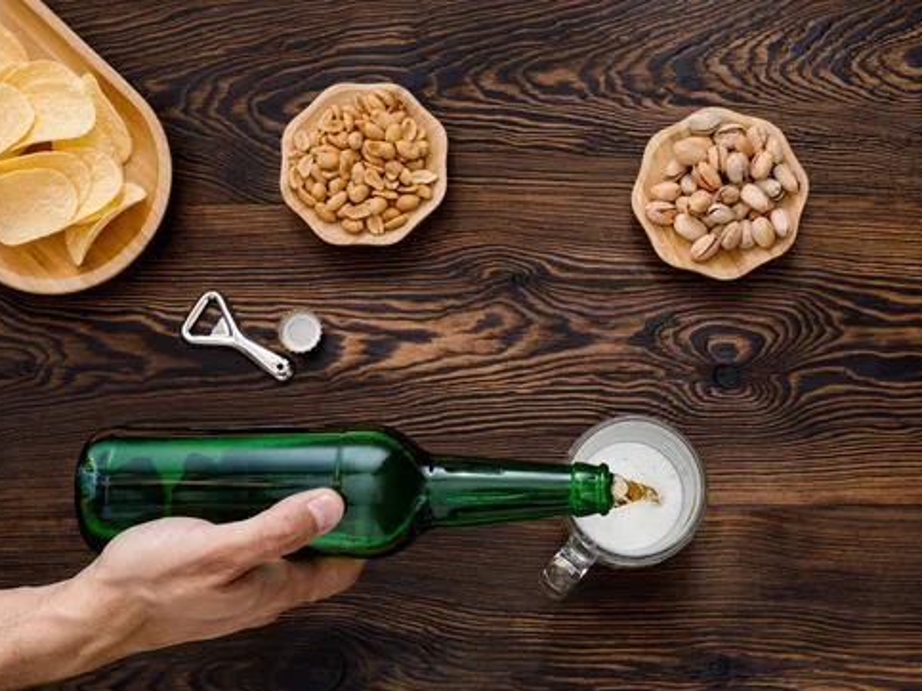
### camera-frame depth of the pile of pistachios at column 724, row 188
85.8 centimetres

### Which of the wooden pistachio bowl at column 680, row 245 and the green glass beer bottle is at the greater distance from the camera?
the wooden pistachio bowl

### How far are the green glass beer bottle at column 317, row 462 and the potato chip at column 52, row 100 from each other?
31.1 centimetres

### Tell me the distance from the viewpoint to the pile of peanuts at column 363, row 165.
86.2 centimetres

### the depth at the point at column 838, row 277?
89.2 centimetres

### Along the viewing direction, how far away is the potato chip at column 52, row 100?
84.4 centimetres

